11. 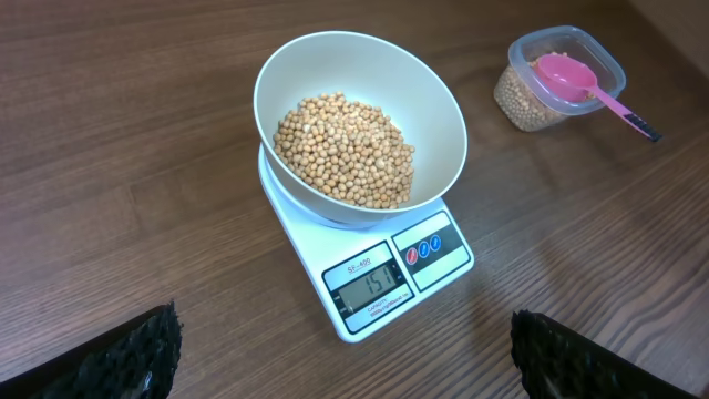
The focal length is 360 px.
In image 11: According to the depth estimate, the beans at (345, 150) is 29 cm from the camera.
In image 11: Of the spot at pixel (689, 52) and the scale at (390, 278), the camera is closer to the scale at (390, 278).
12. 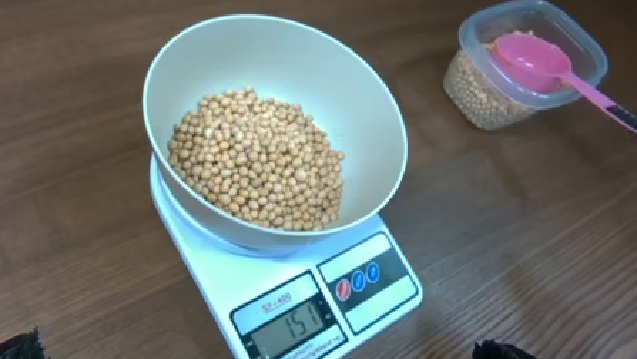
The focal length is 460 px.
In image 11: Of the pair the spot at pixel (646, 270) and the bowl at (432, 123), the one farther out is the spot at pixel (646, 270).
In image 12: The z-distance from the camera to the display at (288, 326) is 30 cm.
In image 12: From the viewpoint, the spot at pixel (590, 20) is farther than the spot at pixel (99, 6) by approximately 29 cm.
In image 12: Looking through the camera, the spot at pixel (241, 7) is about 48 cm away.
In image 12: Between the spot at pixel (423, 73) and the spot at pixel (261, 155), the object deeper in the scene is the spot at pixel (423, 73).
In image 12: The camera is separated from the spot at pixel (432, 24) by 57 cm.
